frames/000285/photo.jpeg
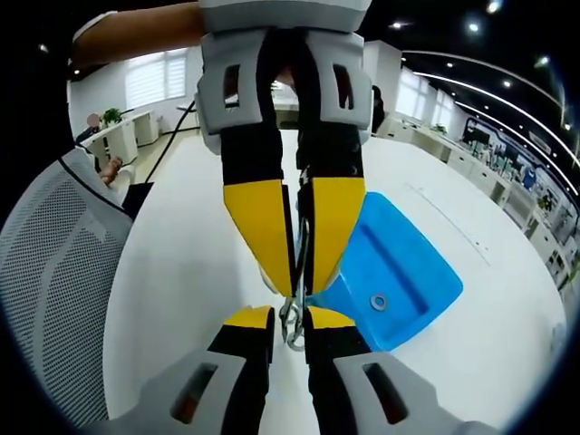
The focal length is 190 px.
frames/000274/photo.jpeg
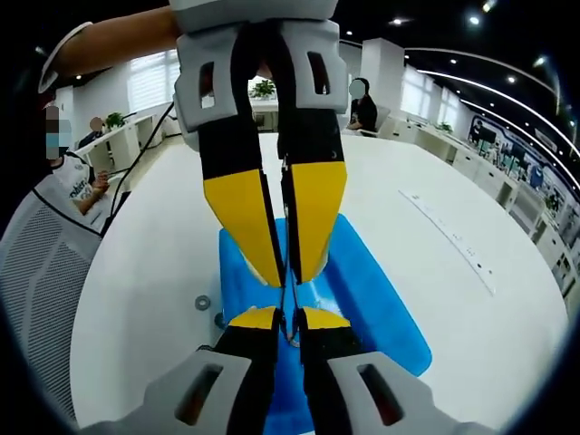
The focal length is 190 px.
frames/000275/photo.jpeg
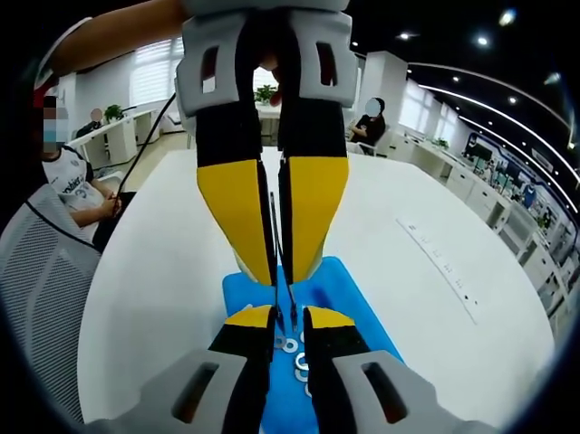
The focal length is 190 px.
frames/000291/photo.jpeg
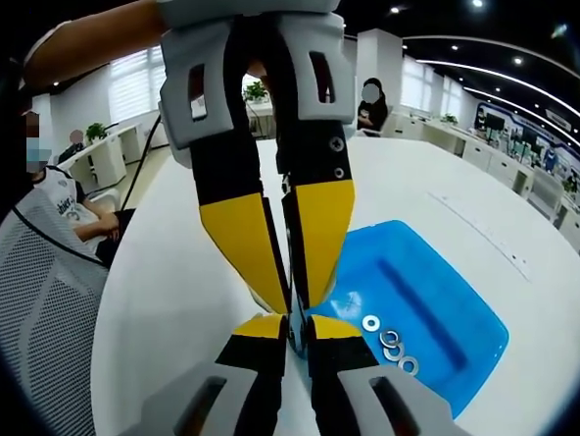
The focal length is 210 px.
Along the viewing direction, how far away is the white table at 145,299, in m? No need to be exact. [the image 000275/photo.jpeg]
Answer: The camera is 0.16 m from the white table at 145,299.
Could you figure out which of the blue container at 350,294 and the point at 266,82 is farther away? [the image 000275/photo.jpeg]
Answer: The point at 266,82, I'd say.
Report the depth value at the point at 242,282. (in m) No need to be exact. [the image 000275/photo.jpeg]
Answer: It's roughly 0.17 m from the lens.
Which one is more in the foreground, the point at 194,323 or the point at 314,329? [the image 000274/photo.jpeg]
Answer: the point at 314,329
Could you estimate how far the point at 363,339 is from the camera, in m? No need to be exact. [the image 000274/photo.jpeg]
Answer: That's 0.14 m.
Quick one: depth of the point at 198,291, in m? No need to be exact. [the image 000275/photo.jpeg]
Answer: I'd estimate 0.19 m.
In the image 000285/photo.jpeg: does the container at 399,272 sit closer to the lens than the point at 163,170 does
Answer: yes
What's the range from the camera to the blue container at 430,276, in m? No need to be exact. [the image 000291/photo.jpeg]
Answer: About 0.15 m from the camera.
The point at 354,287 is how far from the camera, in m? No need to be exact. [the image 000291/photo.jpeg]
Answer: The point at 354,287 sits about 0.19 m away.
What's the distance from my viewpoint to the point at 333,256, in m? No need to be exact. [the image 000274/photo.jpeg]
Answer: 0.20 m from the camera.
